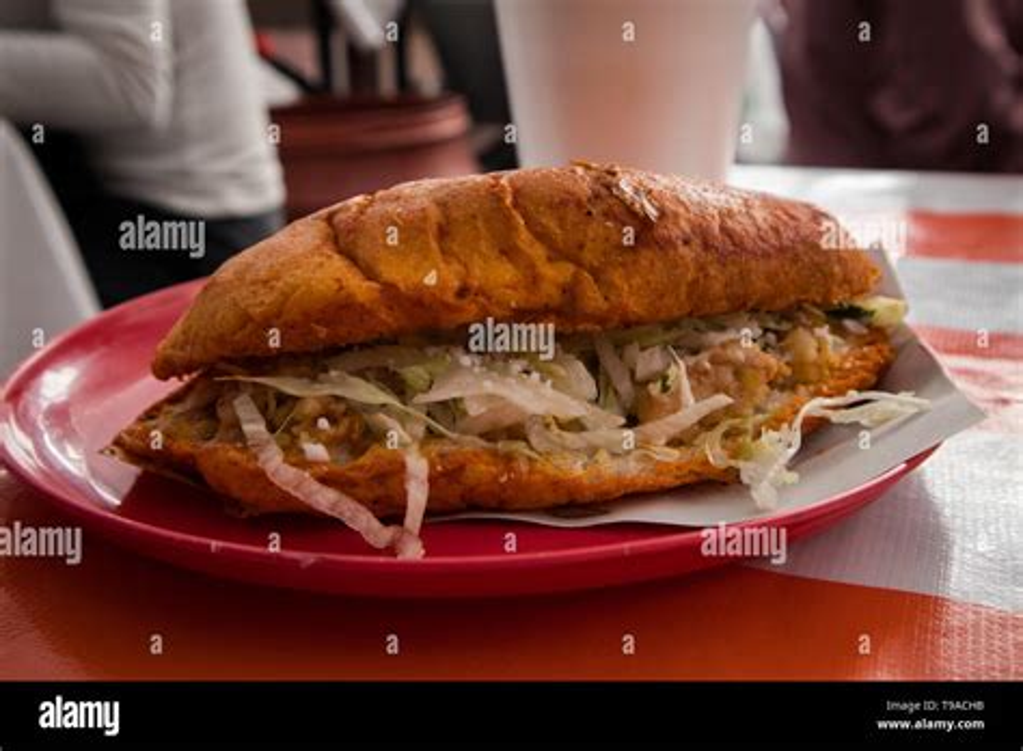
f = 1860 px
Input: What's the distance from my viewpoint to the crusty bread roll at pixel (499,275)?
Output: 0.407 m from the camera.
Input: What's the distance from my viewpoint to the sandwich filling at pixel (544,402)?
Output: 0.413 m from the camera.
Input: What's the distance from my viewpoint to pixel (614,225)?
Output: 0.417 m from the camera.
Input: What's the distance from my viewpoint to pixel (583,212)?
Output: 0.416 m from the camera.
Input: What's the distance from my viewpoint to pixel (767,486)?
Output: 0.397 m from the camera.
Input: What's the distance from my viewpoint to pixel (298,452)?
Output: 0.401 m from the camera.
